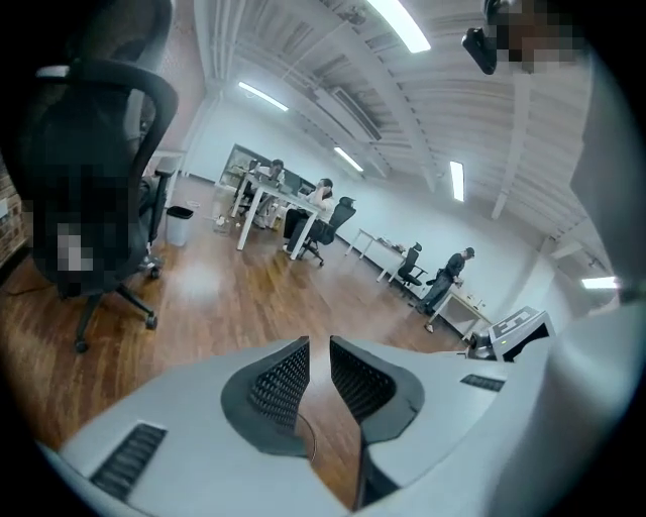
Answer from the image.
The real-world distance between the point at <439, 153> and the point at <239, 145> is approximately 4.91 meters.
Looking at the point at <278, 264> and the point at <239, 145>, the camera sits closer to the point at <278, 264>.
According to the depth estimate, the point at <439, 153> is 2.18 meters from the camera.
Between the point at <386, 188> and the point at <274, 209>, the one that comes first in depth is the point at <274, 209>.
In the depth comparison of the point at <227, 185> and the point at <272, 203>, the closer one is the point at <272, 203>.
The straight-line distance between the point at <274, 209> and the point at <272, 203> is 0.12 meters.
